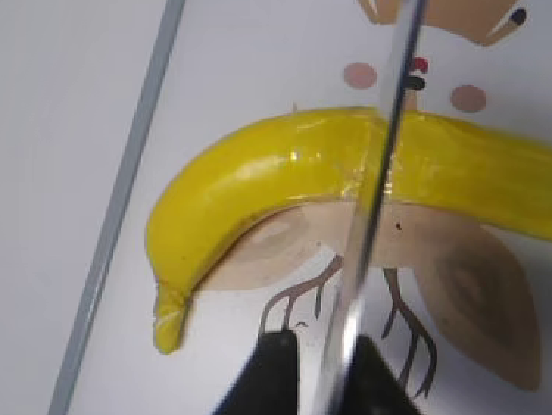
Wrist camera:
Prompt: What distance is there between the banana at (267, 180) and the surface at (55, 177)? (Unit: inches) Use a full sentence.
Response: The distance from the banana at (267, 180) to the surface at (55, 177) is 4.3in.

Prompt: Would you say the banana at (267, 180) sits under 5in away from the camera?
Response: nope

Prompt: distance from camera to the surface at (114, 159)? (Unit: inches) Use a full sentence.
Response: Relative to the camera, the surface at (114, 159) sits at a depth of 12.2in.

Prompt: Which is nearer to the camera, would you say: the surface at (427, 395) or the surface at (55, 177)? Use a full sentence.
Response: Looking at the surface at (427, 395) and the surface at (55, 177), the camera sits closer to the surface at (427, 395).

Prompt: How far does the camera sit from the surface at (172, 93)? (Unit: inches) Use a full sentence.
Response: From the viewpoint of this photo, the surface at (172, 93) is 11.8in away.

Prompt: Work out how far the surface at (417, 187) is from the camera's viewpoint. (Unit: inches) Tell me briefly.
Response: The camera is separated from the surface at (417, 187) by 9.7in.

